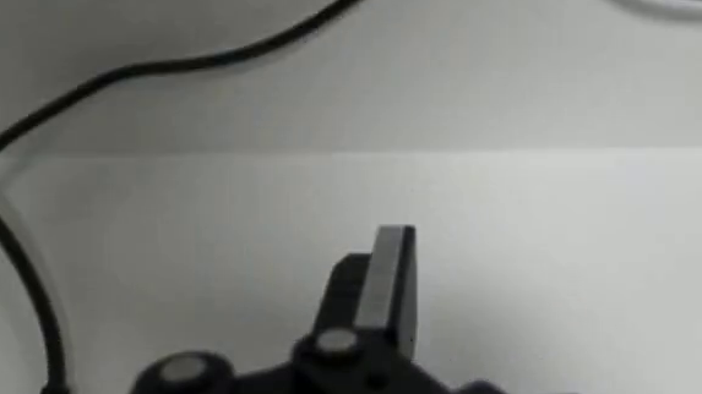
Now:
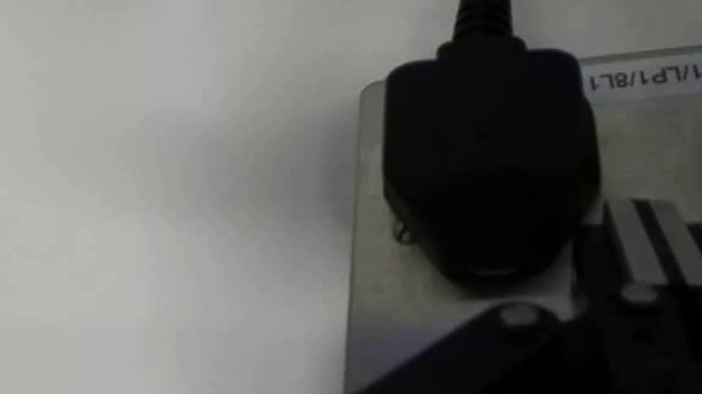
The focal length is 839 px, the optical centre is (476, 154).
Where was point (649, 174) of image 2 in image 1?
out of view
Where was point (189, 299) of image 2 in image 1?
out of view
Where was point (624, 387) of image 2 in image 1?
on the gripper
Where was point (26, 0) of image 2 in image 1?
out of view
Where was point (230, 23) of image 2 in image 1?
out of view
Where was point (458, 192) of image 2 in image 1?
out of view
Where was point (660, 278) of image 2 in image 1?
out of view
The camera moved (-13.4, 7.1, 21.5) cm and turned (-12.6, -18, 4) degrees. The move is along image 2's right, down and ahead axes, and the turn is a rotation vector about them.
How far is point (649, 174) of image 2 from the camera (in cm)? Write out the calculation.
Match in image 1: out of view, so can't triangulate
Depth by eye: about 18.8 cm
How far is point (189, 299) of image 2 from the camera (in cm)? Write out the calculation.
Match in image 1: out of view, so can't triangulate
Depth by eye: about 19.1 cm
